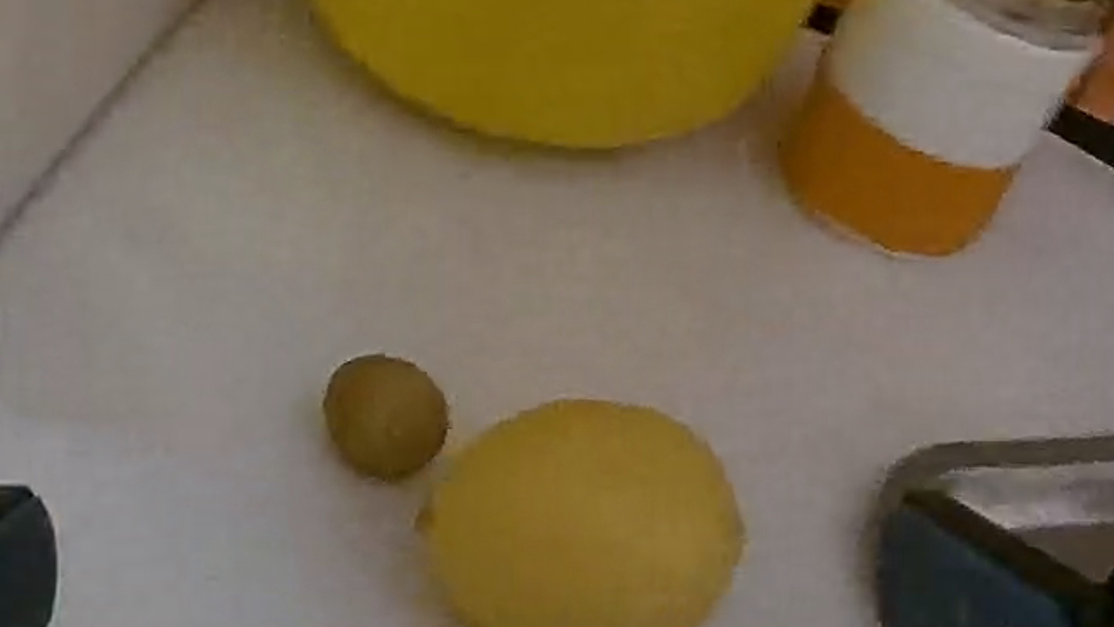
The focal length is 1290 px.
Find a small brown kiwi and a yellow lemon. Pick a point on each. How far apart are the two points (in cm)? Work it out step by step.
Small brown kiwi: pixel (386, 415), depth ≈ 28.1 cm
Yellow lemon: pixel (580, 532), depth ≈ 23.6 cm
Offset in the image plane ≈ 4.2 cm
Depth offset = 28.1 − 23.6 = 4.5 cm
Distance = √(offset in the image plane² + depth offset²) = √(4.2² + 4.5²) = 6.2 cm
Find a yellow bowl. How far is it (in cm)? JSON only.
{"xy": [559, 7], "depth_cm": 33.2}
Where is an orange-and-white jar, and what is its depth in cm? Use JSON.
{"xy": [932, 94], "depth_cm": 37.3}
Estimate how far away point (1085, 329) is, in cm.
41.0
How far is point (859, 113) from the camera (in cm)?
39.3
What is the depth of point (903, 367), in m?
0.37
